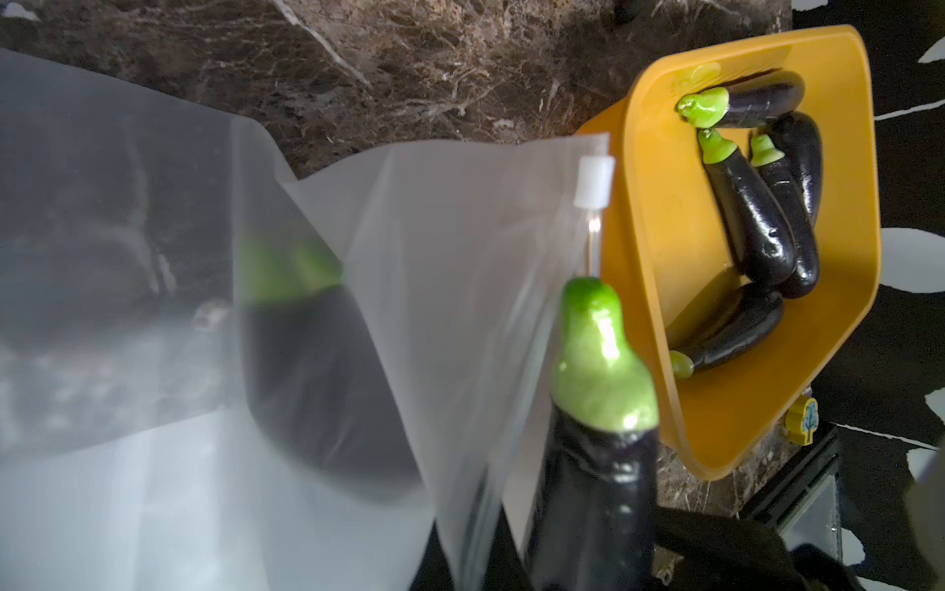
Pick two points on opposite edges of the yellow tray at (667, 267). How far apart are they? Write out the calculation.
Actual size ≈ 24.9 cm
Edges: (714, 46), (776, 421)
Apparent size = √((776 - 714)² + (421 - 46)²) = 380 px
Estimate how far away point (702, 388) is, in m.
0.28
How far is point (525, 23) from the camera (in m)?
0.23
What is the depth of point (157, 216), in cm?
14.4
